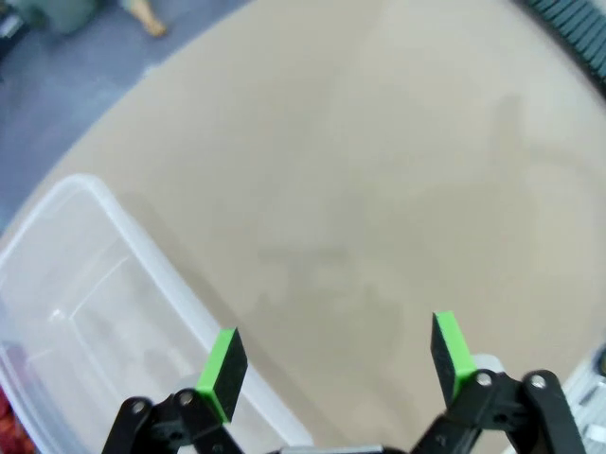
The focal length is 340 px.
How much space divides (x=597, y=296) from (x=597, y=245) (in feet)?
0.206

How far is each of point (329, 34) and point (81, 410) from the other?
50.7 centimetres

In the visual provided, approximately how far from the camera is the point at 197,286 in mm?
307

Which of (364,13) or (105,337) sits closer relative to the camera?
(105,337)

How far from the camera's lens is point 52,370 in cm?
29.5

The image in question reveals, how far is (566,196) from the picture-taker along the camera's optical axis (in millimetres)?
316

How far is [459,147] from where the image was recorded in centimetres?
32.4

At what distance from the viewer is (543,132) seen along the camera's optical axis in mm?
326

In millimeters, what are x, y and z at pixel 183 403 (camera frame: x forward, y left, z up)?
(89, 36, -51)

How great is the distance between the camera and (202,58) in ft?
1.125

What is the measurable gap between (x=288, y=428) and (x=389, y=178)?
25.7 cm

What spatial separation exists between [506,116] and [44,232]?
487mm

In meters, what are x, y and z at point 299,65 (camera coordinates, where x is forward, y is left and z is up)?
(0.338, 0.003, 0.178)

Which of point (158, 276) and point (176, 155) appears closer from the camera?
point (158, 276)

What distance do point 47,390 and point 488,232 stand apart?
1.701ft

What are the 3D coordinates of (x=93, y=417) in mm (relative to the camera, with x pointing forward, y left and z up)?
(288, 230, -204)

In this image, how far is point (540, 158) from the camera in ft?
1.056

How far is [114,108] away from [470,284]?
1.410 feet

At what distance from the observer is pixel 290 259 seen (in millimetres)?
310

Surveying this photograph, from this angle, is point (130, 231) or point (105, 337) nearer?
point (130, 231)

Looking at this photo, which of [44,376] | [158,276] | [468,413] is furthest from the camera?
[44,376]

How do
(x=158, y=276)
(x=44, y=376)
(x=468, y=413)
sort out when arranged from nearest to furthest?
(x=468, y=413), (x=158, y=276), (x=44, y=376)

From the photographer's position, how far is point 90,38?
1.332m
